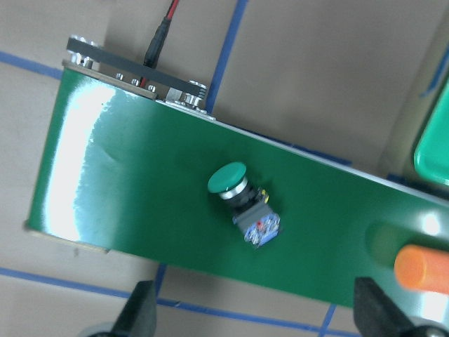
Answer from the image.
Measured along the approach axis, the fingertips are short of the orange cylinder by 0.17 m.
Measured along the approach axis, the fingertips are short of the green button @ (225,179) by 0.14 m.
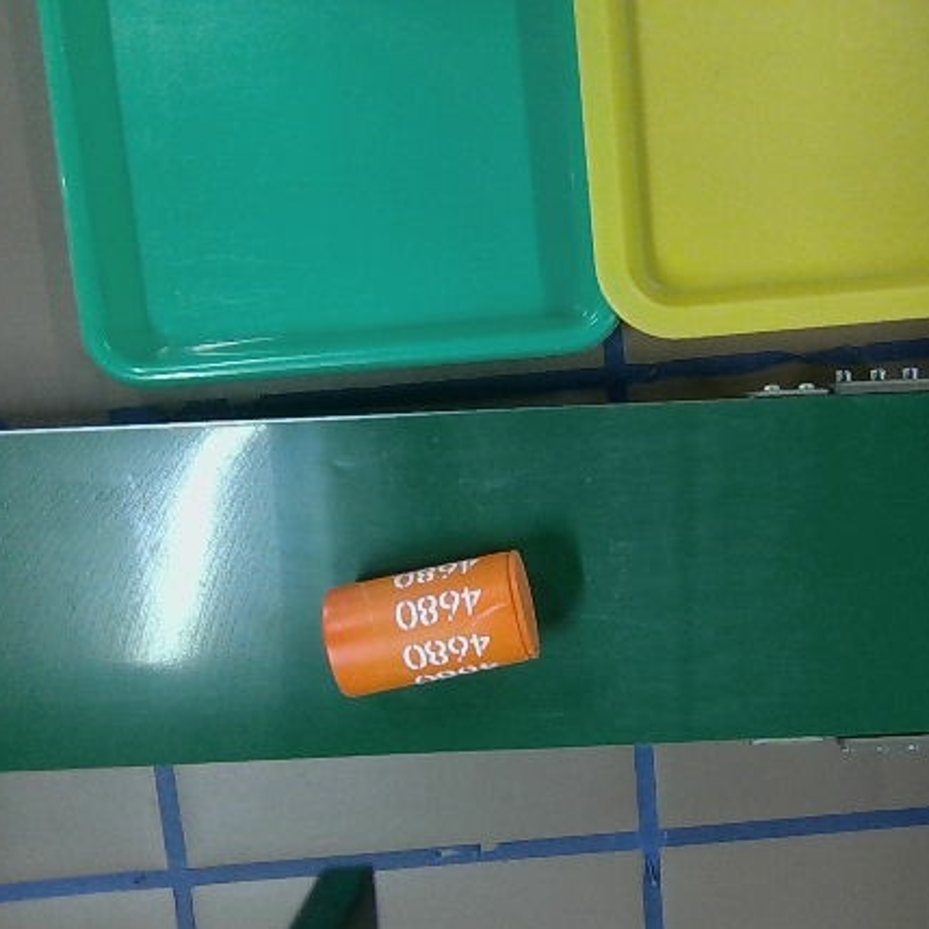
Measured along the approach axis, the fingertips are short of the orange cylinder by 0.25 m.
